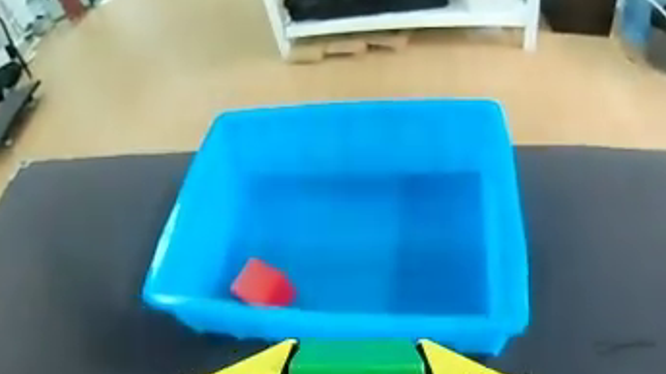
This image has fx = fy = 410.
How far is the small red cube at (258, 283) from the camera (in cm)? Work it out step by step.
True size: about 4.1 cm
Endpoints: (239, 274), (292, 301)
Apparent size = sqrt((292 - 239)^2 + (301 - 274)^2) = 59 px
Distance from the camera = focal length * true size / apparent size = 410 * 4.1 / 59 = 28.5 cm
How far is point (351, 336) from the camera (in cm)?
21.8
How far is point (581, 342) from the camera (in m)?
0.236
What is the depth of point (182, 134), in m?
1.598
